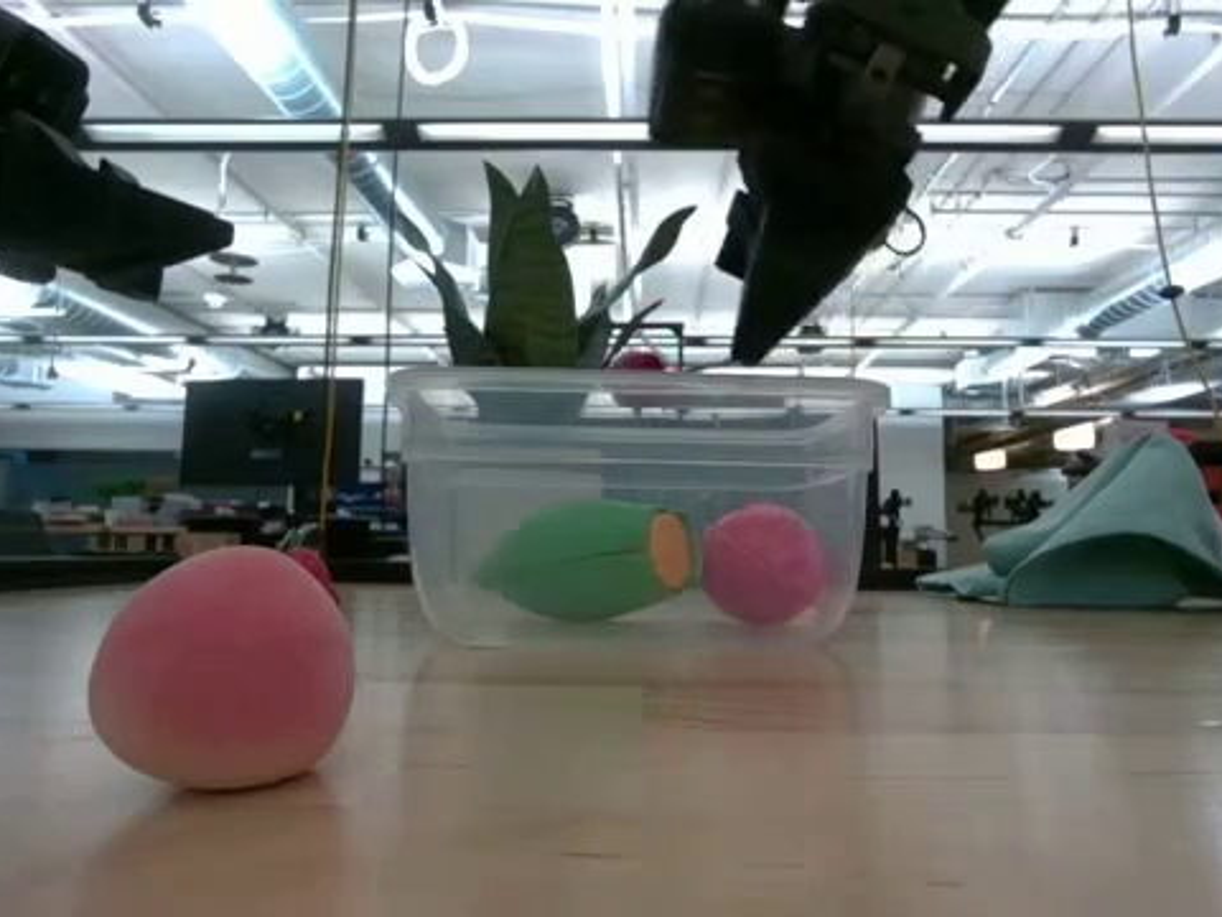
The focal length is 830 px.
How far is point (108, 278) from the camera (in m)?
0.41
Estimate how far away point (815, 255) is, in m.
0.31
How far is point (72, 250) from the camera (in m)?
0.36
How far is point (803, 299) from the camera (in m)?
0.31
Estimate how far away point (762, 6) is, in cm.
30.2
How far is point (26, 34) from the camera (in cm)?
36.9
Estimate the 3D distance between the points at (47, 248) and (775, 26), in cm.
31.6
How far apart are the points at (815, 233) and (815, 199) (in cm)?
1.4
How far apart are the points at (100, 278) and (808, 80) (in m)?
0.34
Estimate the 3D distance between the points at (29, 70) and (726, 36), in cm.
31.9
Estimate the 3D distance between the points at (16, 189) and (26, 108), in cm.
7.0
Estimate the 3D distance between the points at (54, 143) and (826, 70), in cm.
32.5
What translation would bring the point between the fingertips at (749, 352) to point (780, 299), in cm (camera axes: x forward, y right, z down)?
-0.5, 1.1, -1.9
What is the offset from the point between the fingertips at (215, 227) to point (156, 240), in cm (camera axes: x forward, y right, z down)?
-1.4, -1.9, 1.0
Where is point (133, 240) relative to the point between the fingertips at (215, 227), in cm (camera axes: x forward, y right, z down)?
-1.9, -2.6, 1.1
